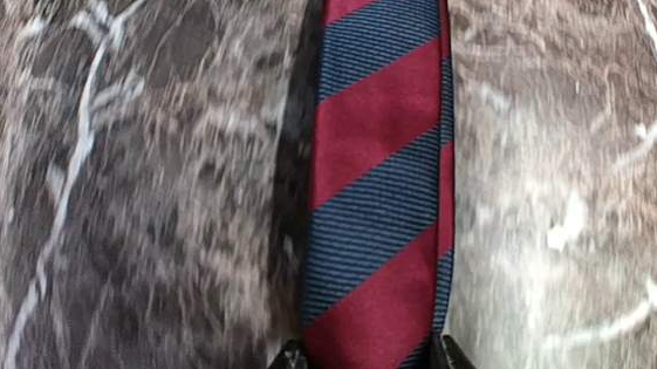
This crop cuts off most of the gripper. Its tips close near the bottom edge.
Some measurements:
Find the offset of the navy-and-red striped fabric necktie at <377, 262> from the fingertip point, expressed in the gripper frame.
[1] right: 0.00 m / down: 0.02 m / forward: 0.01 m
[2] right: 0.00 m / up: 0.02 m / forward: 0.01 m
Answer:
2
